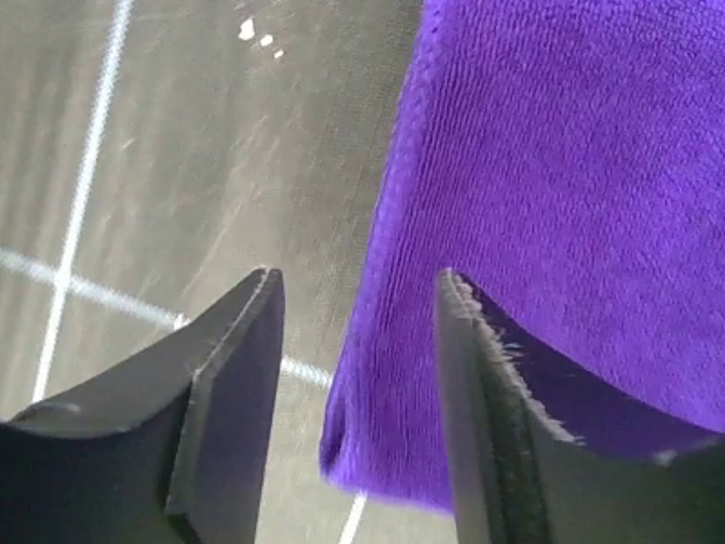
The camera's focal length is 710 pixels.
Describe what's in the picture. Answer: A purple towel-like cloth covers the right side of a dark surface with white lines, with two dark gripper fingers reaching in from the bottom and a few small white specks near the top.
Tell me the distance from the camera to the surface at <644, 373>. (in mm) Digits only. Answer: 171
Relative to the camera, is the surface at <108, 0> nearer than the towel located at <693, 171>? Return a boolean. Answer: False
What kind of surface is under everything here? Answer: It's a dark grey-brown surface marked with white grid lines.
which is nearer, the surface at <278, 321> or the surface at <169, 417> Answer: surface at <169, 417>
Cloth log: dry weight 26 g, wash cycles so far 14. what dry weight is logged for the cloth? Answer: 26 g
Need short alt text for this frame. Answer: Two dark gripper fingers above the edge of a purple cloth on a gridded surface.
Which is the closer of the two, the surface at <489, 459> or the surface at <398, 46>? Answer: surface at <489, 459>
